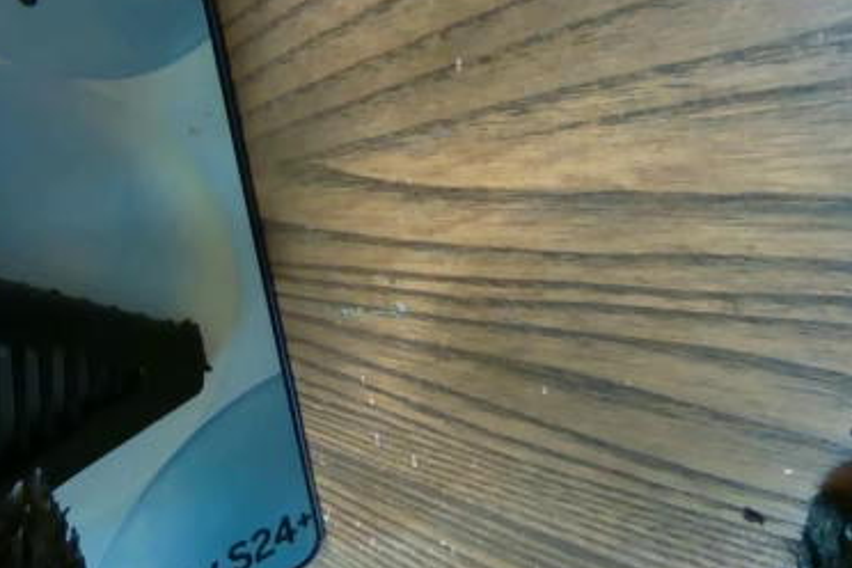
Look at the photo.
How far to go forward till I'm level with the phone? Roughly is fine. Approx. 72 millimeters.
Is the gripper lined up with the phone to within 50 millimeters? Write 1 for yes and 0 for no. 0
